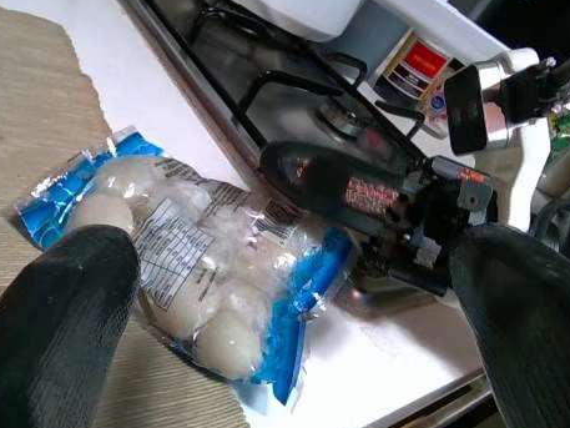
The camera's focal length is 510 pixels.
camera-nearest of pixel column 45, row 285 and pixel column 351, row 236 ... pixel column 45, row 285
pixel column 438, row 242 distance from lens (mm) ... 232
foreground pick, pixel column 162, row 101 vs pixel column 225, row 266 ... pixel column 225, row 266
